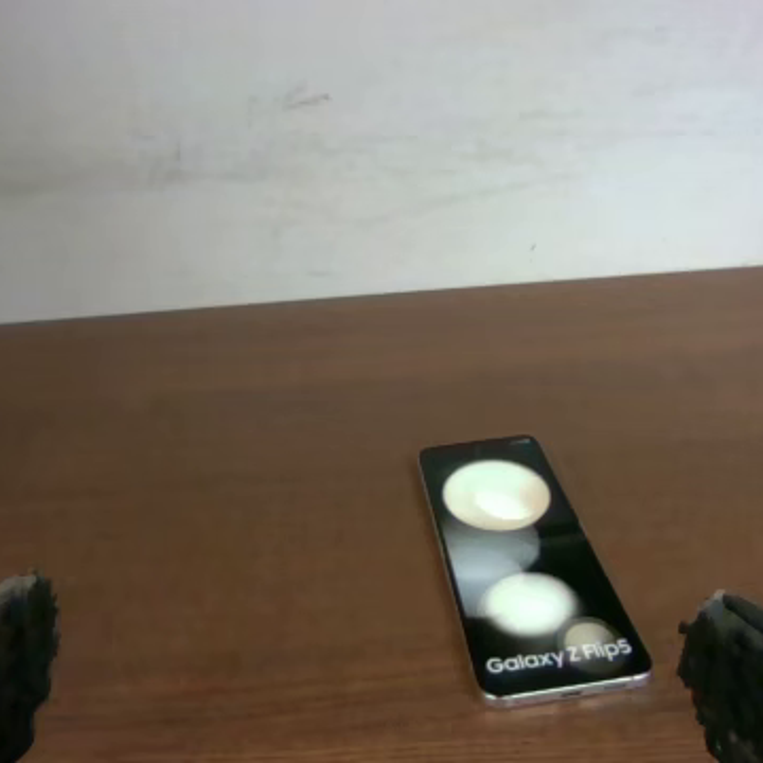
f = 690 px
> Estimate the phone's real width, not how big it looks in the image.
7.0 cm
